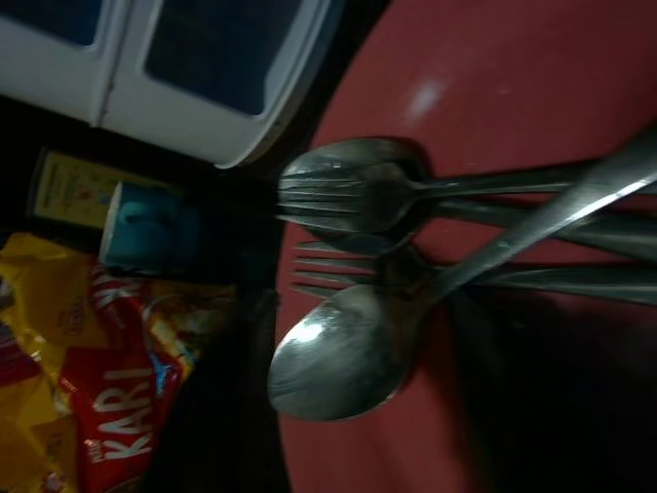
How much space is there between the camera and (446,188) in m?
0.117

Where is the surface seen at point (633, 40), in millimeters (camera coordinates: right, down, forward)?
(62, -40, 84)

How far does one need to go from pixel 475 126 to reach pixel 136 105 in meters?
0.218

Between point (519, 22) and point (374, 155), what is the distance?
56 mm

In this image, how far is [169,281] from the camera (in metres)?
0.295

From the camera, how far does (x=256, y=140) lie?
289 millimetres

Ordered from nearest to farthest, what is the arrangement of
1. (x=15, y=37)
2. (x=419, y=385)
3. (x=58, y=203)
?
(x=419, y=385), (x=15, y=37), (x=58, y=203)

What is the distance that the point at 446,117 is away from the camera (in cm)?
12.6

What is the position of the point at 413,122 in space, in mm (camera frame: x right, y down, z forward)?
(27, -39, 137)

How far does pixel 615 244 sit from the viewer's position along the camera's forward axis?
0.254ft

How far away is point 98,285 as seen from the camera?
260 millimetres

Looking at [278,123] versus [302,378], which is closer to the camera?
[302,378]

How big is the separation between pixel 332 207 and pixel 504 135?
60 mm

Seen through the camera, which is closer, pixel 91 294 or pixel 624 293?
pixel 624 293

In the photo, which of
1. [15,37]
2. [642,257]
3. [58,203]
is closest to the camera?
[642,257]

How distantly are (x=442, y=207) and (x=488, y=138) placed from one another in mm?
22

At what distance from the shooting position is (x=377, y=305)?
0.110 metres

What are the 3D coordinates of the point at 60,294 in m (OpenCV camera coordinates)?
(-0.162, 0.033, 0.244)

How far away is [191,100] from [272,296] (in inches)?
8.16

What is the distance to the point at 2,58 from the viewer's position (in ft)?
0.697

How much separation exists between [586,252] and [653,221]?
12 mm

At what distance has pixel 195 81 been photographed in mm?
264

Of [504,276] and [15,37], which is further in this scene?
[15,37]
